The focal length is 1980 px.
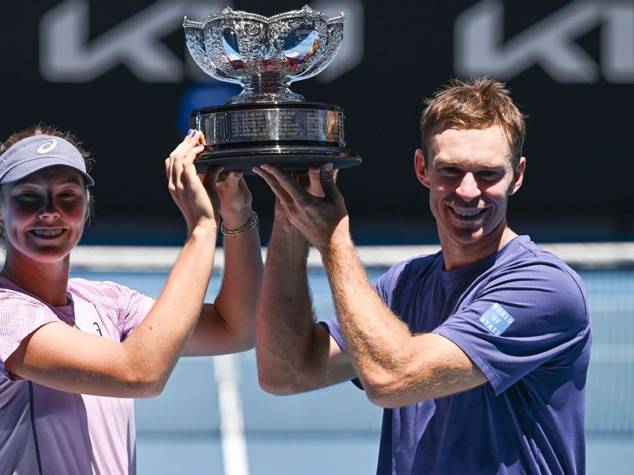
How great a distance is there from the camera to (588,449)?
37.6 feet

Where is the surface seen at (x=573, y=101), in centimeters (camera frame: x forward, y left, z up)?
(2446, -315, 168)

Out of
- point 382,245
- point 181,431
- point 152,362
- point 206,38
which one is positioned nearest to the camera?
point 152,362

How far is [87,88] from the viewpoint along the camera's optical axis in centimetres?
2429

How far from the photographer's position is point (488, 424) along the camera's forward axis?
196 inches

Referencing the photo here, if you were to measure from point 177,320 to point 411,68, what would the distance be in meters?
19.9

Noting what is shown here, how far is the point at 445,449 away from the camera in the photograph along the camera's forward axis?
501cm

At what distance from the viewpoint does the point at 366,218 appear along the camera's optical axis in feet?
82.7

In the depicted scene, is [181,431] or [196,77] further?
[196,77]

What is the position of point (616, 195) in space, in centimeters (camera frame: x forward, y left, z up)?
(2481, -373, 52)

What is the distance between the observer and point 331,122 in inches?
213

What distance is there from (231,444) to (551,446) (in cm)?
660

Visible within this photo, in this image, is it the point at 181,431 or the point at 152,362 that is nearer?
the point at 152,362

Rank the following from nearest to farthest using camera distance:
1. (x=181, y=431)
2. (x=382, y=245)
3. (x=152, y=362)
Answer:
1. (x=152, y=362)
2. (x=181, y=431)
3. (x=382, y=245)

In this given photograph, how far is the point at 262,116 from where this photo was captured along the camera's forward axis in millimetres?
5252

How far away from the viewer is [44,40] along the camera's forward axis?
79.5 ft

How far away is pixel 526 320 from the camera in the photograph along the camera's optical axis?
16.3 ft

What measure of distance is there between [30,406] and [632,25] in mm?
20261

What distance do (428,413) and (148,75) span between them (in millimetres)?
19511

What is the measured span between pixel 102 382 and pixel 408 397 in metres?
0.75

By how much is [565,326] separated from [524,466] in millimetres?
378

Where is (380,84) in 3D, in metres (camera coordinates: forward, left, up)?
(24.47, -0.78, 1.89)
